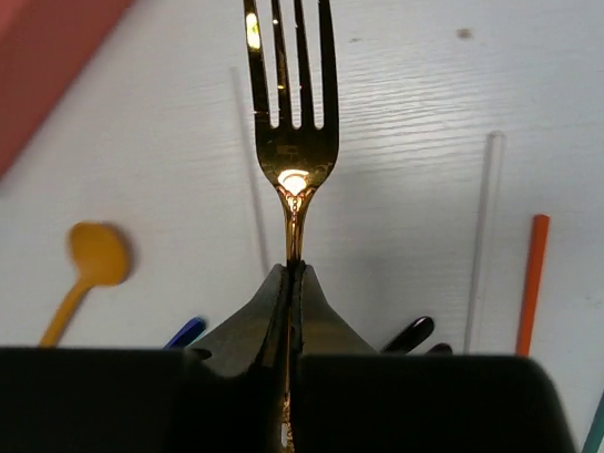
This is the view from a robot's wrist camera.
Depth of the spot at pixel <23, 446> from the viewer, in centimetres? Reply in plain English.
The spot at pixel <23, 446> appears at a camera distance of 3.0 centimetres.
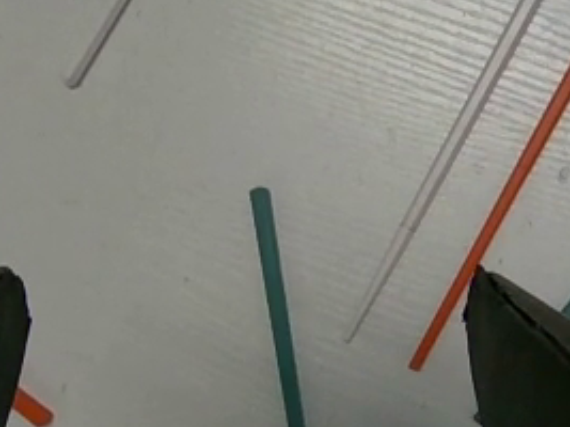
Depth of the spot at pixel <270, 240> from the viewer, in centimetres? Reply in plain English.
The spot at pixel <270, 240> appears at a camera distance of 33.1 centimetres.
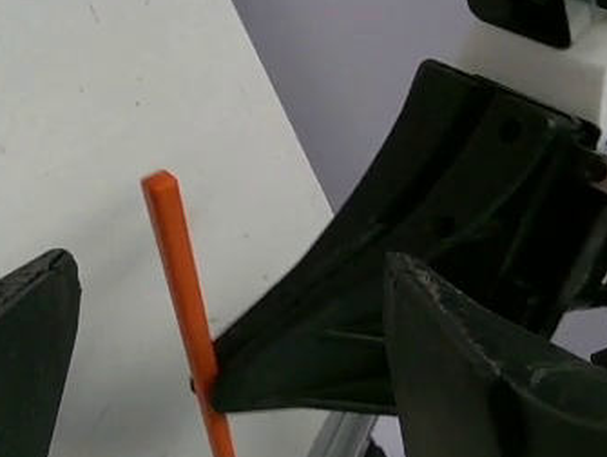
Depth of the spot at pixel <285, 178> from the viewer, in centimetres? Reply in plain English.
The spot at pixel <285, 178> appears at a camera distance of 64.0 centimetres.
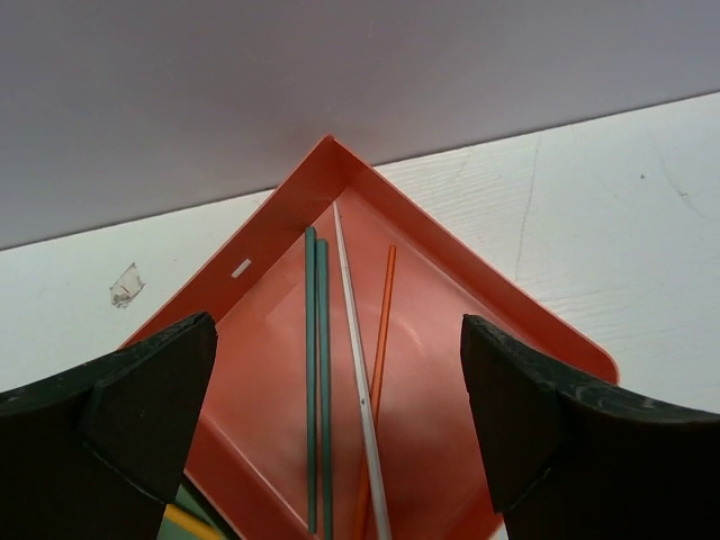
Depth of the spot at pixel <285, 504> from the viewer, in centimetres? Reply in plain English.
The spot at pixel <285, 504> appears at a camera distance of 26.2 centimetres.
